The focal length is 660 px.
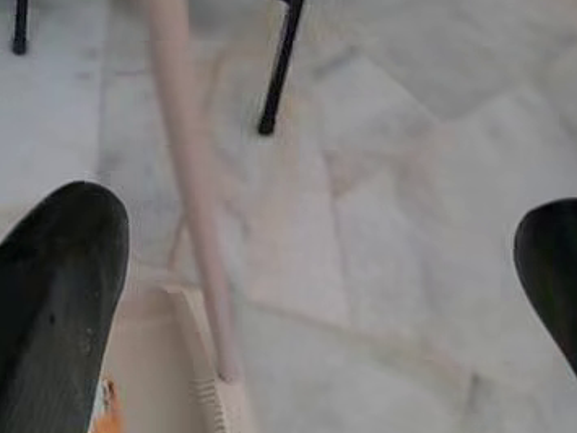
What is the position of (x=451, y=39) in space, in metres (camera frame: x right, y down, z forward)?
(0.255, -0.280, 1.057)

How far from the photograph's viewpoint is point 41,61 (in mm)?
976

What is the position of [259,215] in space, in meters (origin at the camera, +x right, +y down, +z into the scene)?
(-0.040, -0.002, 0.873)

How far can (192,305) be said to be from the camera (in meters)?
0.70

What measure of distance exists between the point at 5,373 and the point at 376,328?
768 mm

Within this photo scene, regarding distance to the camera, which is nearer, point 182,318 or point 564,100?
point 182,318

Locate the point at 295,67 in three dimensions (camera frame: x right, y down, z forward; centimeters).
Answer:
(0.8, -22.8, 100.6)

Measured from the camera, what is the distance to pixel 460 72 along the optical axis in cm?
102.4

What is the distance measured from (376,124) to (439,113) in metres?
0.10

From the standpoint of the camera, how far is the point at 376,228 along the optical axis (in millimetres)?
878

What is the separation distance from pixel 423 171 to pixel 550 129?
0.682ft

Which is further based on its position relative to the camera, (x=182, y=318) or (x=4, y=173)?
(x=4, y=173)

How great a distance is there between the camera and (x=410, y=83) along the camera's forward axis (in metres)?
1.01

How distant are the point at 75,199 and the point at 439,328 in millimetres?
766

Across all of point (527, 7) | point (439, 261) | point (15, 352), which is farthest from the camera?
point (527, 7)

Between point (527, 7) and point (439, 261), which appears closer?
point (439, 261)

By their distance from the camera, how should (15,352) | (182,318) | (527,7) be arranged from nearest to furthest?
(15,352) < (182,318) < (527,7)

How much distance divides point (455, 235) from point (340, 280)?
171mm

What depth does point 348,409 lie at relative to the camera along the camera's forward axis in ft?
2.46

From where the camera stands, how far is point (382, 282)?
83.9 cm

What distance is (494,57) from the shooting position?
1.04 meters

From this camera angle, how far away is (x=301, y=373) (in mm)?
767

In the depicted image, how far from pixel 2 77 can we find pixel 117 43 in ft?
0.60
